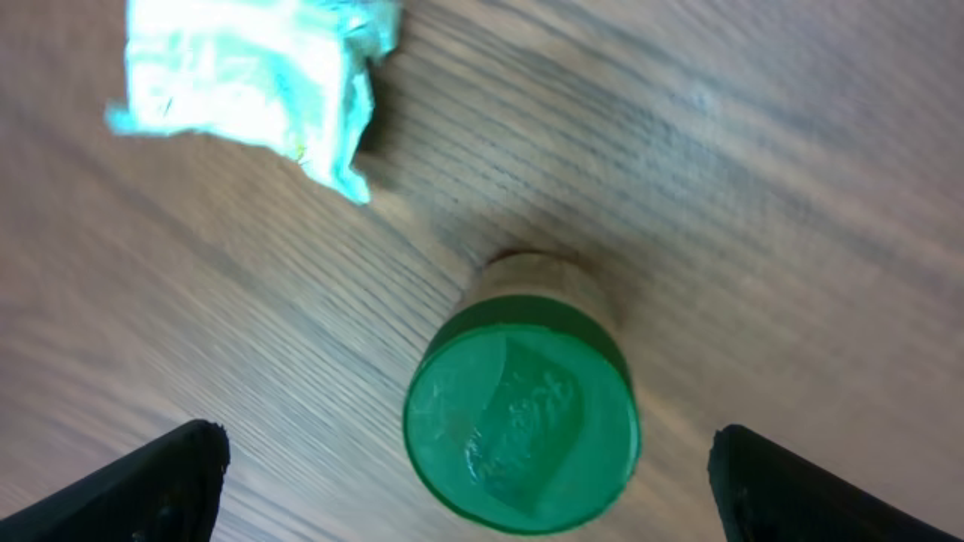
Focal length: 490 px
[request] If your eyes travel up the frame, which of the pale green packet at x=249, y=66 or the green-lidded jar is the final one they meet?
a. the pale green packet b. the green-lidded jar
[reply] a
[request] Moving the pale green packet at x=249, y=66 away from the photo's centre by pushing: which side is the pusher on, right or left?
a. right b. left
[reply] a
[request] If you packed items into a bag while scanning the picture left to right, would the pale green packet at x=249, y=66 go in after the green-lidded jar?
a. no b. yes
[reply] a
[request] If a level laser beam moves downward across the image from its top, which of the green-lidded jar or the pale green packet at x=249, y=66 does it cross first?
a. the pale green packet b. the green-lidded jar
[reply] a
